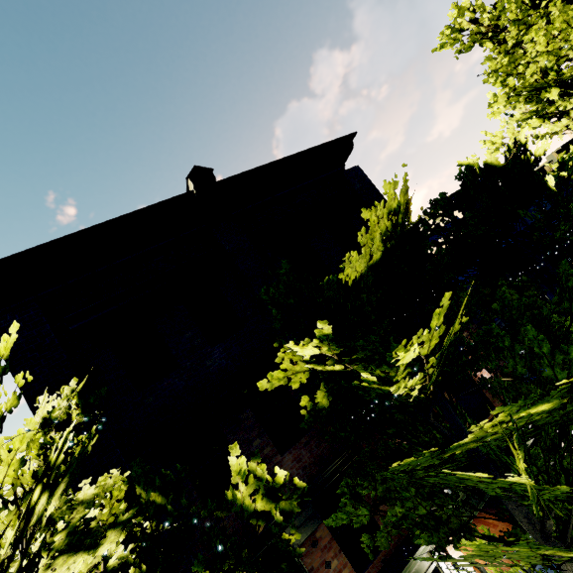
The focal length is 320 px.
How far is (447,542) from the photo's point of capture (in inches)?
175

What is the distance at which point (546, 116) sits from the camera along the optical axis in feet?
47.4

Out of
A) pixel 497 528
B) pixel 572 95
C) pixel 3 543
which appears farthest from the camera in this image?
pixel 572 95

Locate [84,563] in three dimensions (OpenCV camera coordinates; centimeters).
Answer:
(-295, 407, 465)

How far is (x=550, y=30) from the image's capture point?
438 inches

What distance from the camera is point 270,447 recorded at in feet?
23.7

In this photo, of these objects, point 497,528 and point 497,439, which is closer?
point 497,439

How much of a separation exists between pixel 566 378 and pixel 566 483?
2.31 meters

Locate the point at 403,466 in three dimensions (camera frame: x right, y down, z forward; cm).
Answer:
(148, 226, 387)

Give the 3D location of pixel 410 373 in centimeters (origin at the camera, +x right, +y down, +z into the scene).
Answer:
(196, 136, 486)

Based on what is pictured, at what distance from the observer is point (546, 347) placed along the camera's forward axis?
4007 millimetres

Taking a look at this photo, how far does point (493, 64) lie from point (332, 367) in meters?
14.8

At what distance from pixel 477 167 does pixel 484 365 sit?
15.1 ft

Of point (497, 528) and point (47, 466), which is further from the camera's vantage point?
point (497, 528)

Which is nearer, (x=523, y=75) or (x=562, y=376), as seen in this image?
(x=562, y=376)

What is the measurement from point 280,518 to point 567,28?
1697 centimetres

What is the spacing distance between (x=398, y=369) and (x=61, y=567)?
481 cm

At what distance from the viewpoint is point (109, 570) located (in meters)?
3.33

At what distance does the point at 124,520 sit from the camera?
401 cm

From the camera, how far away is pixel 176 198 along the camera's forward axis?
328 inches

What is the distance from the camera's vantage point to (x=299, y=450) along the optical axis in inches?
290

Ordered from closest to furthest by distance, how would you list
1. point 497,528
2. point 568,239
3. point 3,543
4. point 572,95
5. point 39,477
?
point 3,543 → point 39,477 → point 568,239 → point 497,528 → point 572,95

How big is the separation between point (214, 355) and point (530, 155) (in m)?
9.18
